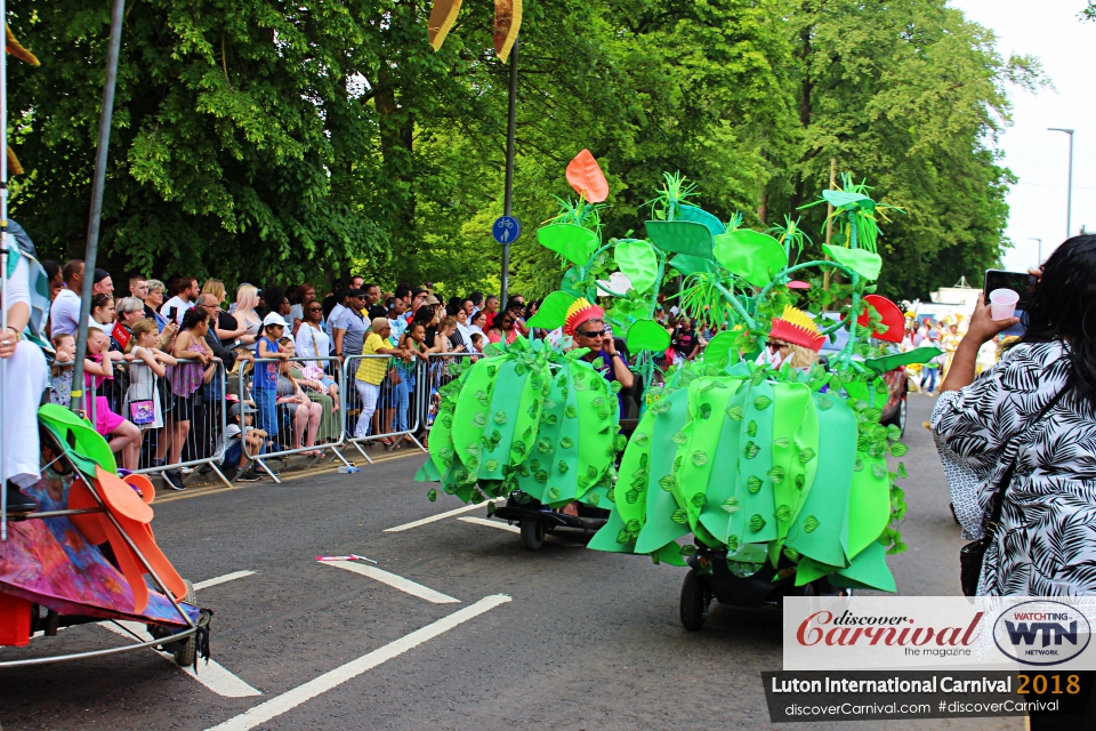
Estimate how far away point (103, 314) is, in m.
9.664
